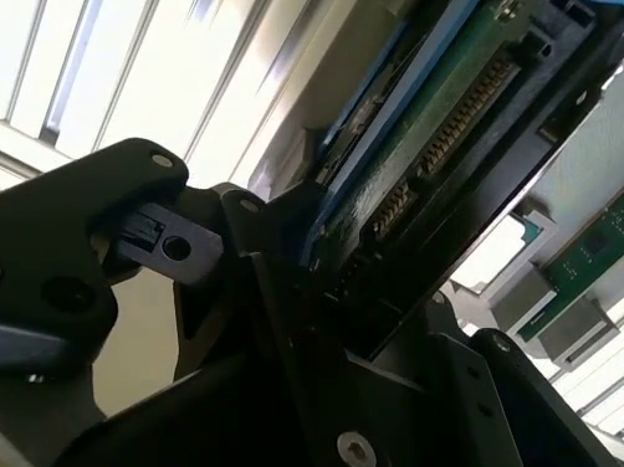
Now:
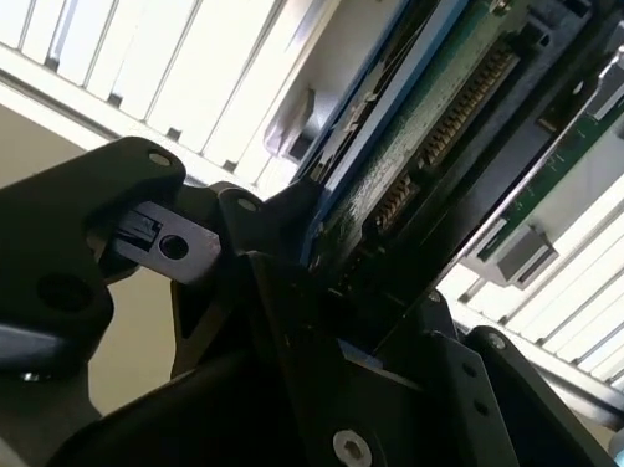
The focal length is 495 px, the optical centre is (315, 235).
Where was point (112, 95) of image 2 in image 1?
[51, 134]
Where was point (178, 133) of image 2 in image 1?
hidden
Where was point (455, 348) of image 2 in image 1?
on the gripper
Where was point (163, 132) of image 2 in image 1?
hidden
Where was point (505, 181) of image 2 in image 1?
moved
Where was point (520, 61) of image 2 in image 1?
moved
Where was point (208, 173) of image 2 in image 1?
hidden
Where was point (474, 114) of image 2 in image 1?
moved
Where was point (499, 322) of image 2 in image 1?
hidden
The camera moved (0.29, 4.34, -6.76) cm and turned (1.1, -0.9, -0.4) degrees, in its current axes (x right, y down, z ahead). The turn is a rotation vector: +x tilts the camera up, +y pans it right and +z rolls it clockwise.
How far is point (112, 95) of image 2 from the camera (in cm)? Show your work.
In image 1: (51, 134)
Lens distortion: small
With the camera's turn undone = (51, 134) rotated by (-1.1, 0.9, 0.4) degrees = (63, 143)
Parallax in x = 63 − 112 = -49 px
Pixels from centre = 63 − 315 = -252 px
Depth = (focal length × move right − pixels from centre × move ahead) ÷ parallax = (495 × 0.29 − (-252) × (-6.76)) ÷ (-49) = (143.55 − 1703.52) ÷ (-49) = -1559.97 ÷ (-49) = 31.8 cm
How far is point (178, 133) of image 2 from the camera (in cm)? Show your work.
In image 1: hidden, so can't triangulate
Depth ≈ 32.4 cm
